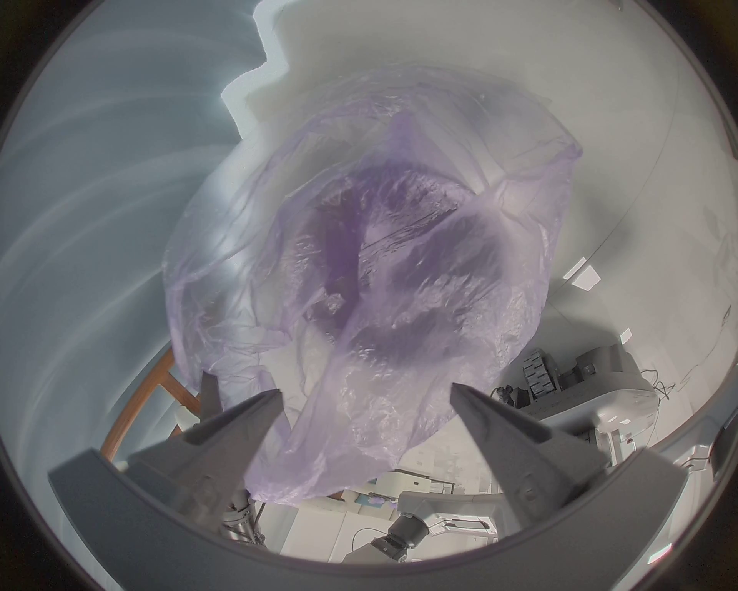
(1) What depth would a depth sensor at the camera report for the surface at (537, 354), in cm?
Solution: 40.3 centimetres
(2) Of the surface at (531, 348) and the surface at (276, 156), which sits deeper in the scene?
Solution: the surface at (531, 348)
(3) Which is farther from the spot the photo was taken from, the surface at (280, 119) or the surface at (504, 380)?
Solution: the surface at (504, 380)
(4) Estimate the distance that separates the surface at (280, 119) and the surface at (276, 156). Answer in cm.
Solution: 8.2 centimetres
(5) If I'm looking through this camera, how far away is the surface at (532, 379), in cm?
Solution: 38.1 centimetres
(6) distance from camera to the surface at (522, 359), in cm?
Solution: 47.6 centimetres
